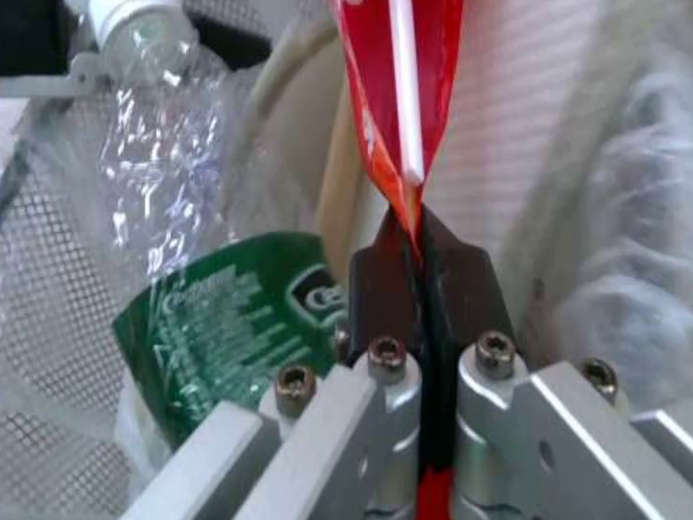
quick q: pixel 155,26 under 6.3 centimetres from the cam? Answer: no
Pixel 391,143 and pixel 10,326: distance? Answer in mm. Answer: Approximately 149 millimetres.
